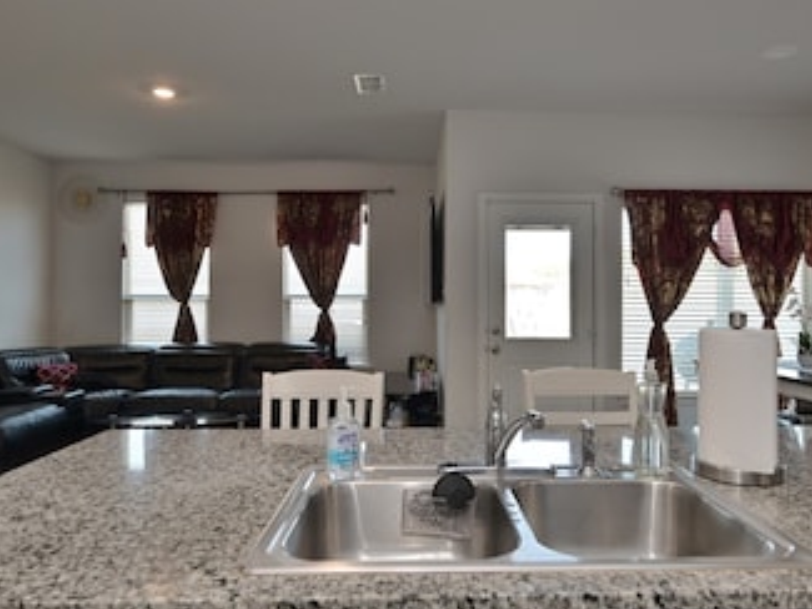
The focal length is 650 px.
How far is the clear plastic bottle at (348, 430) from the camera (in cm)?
140.0
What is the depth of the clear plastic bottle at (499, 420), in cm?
151.1
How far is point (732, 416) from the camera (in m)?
1.320
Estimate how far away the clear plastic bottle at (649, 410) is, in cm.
141.6
